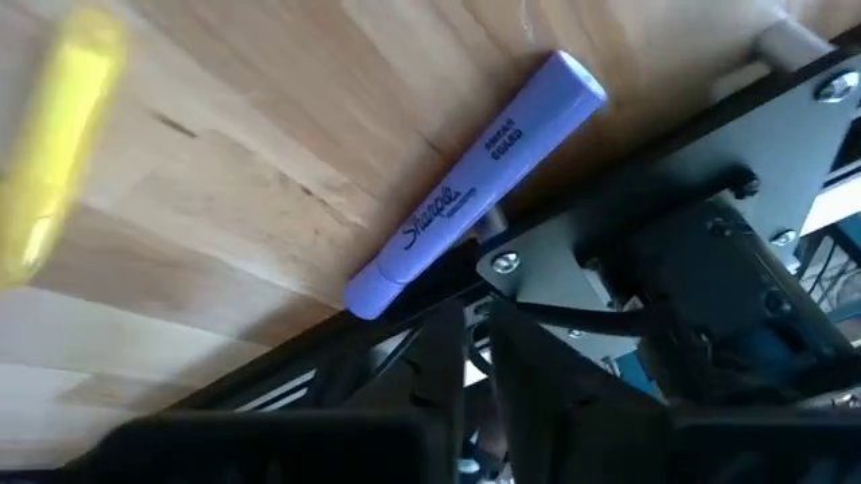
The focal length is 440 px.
If the goal is to get the yellow marker at (57, 141) farther from the photo's vertical midline, should I tap its right or left side?
=> right
Which direction, right or left, should a viewer glance to move from the purple marker at (474, 182) over to the yellow marker at (57, 141) in this picture?
=> left
